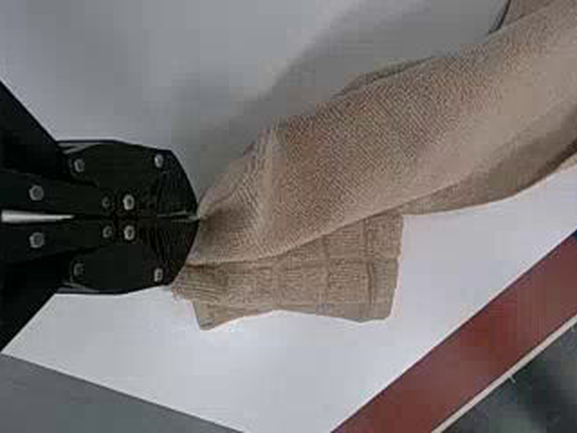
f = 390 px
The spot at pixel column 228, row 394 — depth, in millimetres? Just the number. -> 325
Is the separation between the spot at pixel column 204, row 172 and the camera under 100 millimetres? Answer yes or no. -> no
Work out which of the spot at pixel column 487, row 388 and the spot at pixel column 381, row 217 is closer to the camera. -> spot at pixel column 381, row 217
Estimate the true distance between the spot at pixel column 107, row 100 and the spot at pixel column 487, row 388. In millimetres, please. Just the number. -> 2872
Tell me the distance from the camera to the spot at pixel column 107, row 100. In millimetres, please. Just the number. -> 195
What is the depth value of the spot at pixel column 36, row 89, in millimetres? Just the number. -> 185
